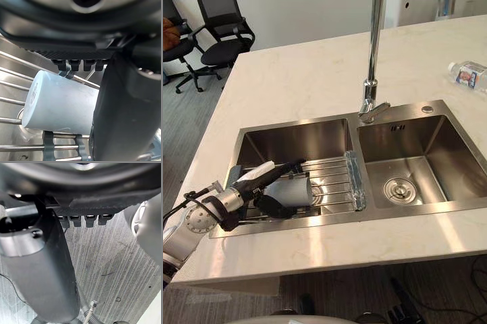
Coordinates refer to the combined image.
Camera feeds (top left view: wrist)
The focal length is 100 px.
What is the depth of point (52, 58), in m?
0.08
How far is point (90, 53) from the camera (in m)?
0.07
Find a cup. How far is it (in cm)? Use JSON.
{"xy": [61, 105], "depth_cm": 10.7}
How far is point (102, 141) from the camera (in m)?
0.07
